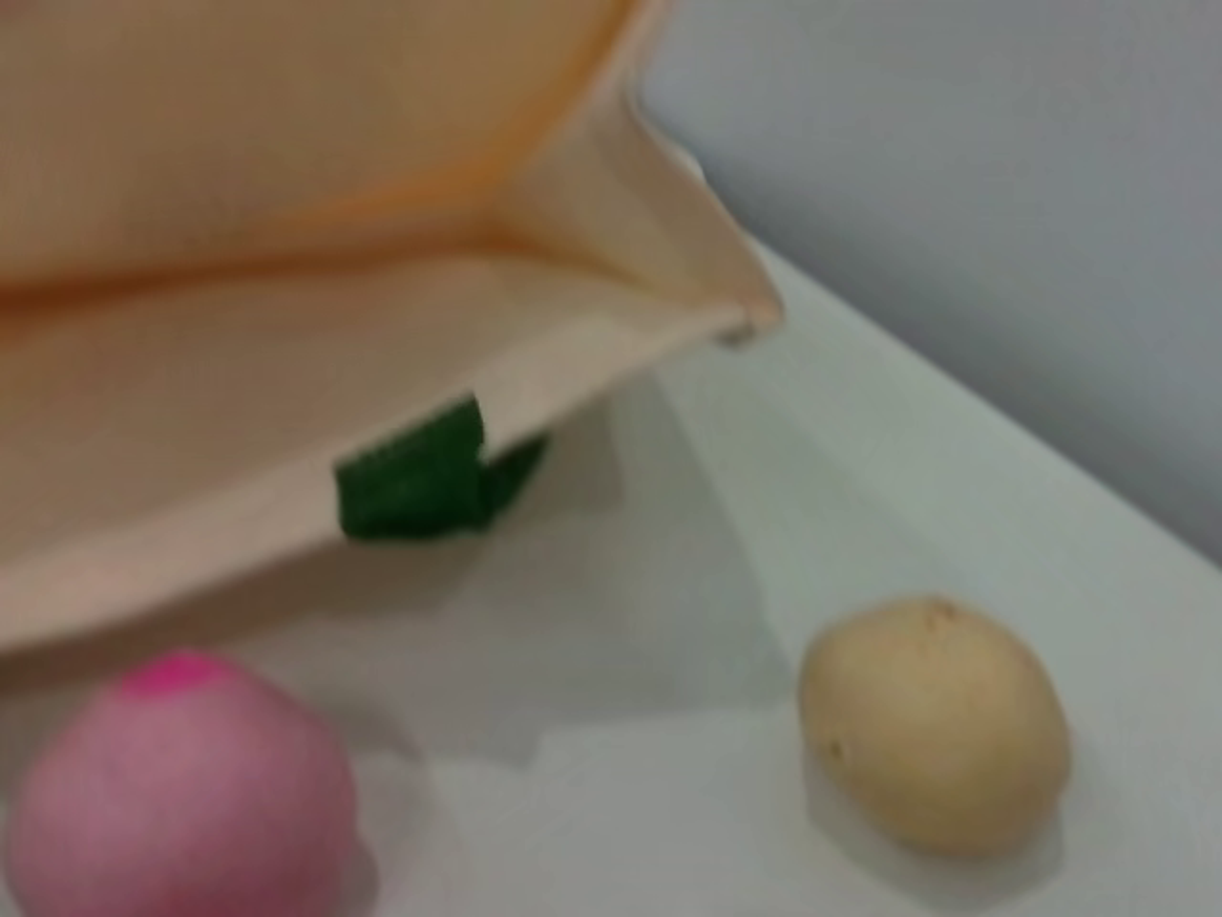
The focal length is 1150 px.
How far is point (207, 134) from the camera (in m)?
0.33
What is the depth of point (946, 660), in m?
0.28
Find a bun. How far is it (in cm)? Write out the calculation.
Pixel: (934, 723)
Edges: (865, 814), (1009, 630)
Size in the image = sqrt((1009 - 865)**2 + (814 - 630)**2) = 234 px
Actual size ~ 5.8 cm
Depth = focal length * actual size / size in the image = 1150 * 5.8 / 234 = 28.5 cm
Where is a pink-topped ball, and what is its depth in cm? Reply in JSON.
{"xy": [182, 795], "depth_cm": 23.2}
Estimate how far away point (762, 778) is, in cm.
31.3
